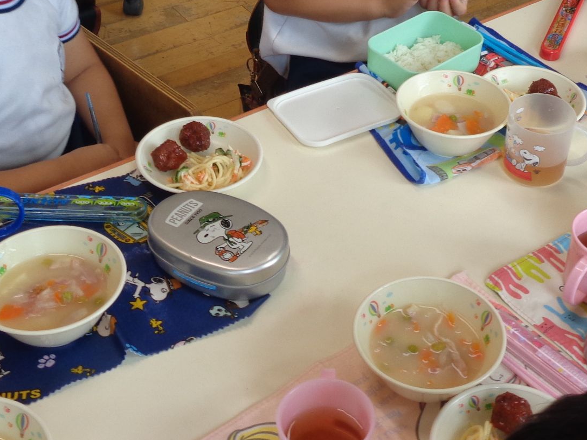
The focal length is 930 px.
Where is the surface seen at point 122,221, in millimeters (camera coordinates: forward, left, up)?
(1233, 217, 2)

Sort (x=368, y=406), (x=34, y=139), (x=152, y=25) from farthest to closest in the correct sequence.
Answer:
(x=152, y=25) > (x=34, y=139) > (x=368, y=406)

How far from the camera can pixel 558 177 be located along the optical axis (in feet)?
4.29

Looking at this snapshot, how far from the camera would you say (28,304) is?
113 centimetres

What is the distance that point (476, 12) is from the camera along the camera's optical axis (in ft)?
9.98

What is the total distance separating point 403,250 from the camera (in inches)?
47.6

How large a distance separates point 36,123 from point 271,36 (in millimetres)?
497

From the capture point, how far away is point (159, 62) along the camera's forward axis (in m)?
2.83

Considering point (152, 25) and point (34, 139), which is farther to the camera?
point (152, 25)

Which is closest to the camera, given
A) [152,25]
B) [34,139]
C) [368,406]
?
[368,406]

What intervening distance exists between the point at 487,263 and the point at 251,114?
449mm

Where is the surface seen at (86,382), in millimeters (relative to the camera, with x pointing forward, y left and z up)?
(1067, 221, -172)

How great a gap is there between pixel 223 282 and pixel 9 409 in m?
0.27

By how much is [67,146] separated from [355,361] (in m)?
0.85

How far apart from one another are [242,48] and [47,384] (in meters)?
1.95

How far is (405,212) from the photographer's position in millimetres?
1262

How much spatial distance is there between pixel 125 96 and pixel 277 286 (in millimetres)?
740

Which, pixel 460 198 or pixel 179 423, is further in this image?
pixel 460 198

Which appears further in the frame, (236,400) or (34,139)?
(34,139)

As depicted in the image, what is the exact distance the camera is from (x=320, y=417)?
964 millimetres

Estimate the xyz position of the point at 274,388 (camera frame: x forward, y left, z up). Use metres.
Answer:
(1.05, 0.02, -0.18)

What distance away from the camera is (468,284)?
1159mm

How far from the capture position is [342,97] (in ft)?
4.77
